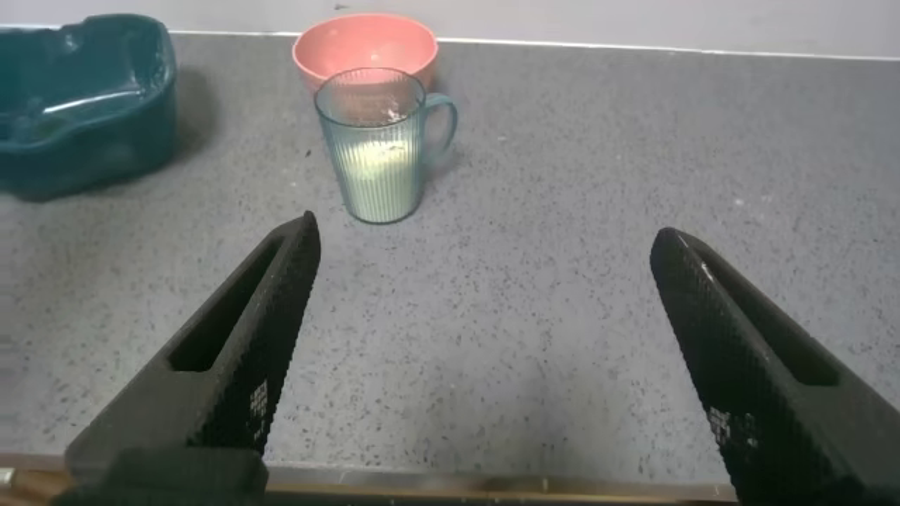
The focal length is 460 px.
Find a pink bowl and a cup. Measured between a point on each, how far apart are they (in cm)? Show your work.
Pink bowl: pixel (355, 41), depth ≈ 52.1 cm
Cup: pixel (376, 106), depth ≈ 38.8 cm
Offset in the image plane ≈ 12.7 cm
Depth offset = 52.1 − 38.8 = 13.3 cm
Total distance = √(offset in the image plane² + depth offset²) = √(12.7² + 13.3²) = 18.4 cm
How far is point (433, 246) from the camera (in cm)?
39.7
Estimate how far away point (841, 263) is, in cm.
39.3
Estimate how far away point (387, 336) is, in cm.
34.1
